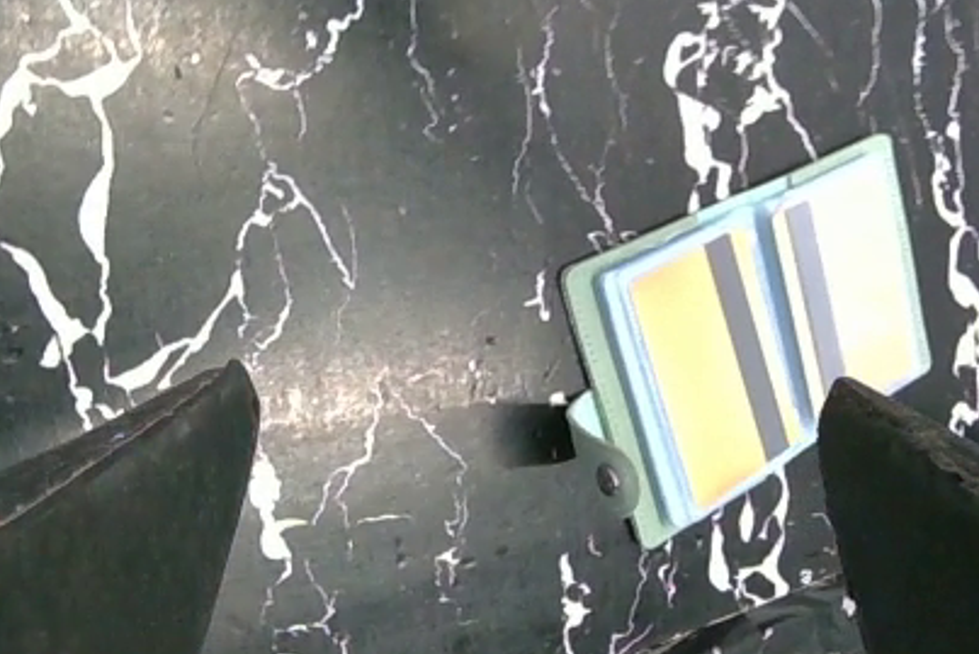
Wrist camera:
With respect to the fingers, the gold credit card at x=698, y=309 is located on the right.
